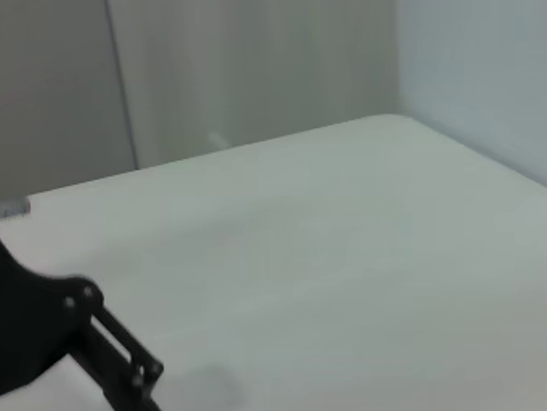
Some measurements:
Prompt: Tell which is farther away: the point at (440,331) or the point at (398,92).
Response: point at (398,92)

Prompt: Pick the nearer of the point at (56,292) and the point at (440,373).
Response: point at (56,292)

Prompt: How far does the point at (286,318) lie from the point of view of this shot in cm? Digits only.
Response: 59.0

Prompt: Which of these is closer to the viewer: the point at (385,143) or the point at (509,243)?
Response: point at (509,243)

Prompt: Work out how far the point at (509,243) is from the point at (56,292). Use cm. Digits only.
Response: 36.9

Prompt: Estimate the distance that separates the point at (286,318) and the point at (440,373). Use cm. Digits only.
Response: 10.7

